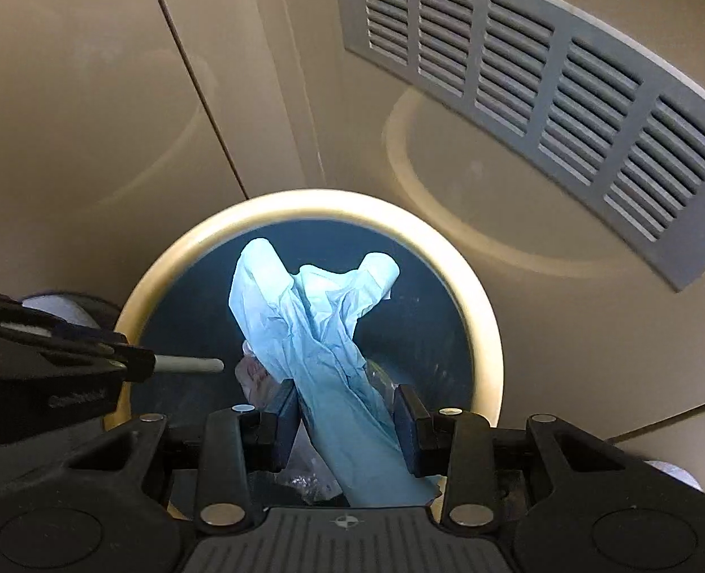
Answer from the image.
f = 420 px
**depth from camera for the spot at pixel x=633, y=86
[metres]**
I'd estimate 0.115 m.

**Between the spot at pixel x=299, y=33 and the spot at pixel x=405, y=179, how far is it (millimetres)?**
~133 mm

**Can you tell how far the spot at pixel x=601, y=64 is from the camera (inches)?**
Around 4.7 in.

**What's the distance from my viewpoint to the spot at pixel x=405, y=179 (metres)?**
Estimated at 0.299 m.

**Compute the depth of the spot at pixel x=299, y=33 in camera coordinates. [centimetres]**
The camera is 26.4 cm from the spot at pixel x=299, y=33.

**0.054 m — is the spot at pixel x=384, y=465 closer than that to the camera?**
no

